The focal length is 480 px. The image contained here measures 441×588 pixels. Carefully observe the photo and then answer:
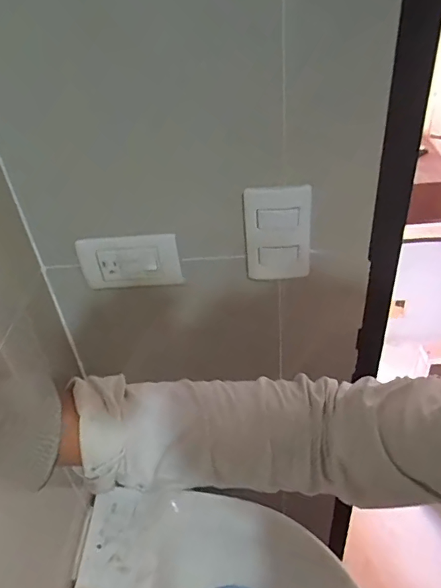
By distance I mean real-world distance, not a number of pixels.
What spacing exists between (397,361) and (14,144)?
1.82m

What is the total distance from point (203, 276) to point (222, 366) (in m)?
0.19

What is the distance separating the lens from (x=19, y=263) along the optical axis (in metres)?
0.55

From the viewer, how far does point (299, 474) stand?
365mm

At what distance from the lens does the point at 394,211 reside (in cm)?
51.8

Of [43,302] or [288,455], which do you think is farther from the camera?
[43,302]

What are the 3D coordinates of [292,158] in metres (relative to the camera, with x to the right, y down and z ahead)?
(0.089, -0.168, 0.588)

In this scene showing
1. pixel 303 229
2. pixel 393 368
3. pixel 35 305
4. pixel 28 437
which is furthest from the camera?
pixel 393 368

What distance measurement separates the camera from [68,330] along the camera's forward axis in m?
0.63

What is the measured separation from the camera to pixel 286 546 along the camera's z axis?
2.011ft

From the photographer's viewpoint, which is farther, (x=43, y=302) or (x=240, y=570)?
(x=240, y=570)

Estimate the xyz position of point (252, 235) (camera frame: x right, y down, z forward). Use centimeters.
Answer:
(3.4, -6.4, 51.7)

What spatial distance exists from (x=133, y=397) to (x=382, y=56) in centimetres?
29.4

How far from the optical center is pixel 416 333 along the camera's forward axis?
6.146ft

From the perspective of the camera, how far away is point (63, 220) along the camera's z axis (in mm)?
531

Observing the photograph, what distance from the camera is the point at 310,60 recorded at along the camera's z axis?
39.3cm

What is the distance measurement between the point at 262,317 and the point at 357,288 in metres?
0.13

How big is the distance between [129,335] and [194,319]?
9.6 cm

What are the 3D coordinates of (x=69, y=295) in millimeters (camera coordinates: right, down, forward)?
(-188, 1, 593)

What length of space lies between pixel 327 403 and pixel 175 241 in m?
0.26

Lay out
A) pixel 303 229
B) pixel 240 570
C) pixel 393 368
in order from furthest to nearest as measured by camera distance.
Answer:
pixel 393 368
pixel 240 570
pixel 303 229

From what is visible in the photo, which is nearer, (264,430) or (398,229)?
(264,430)

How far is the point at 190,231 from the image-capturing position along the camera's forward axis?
1.726 feet
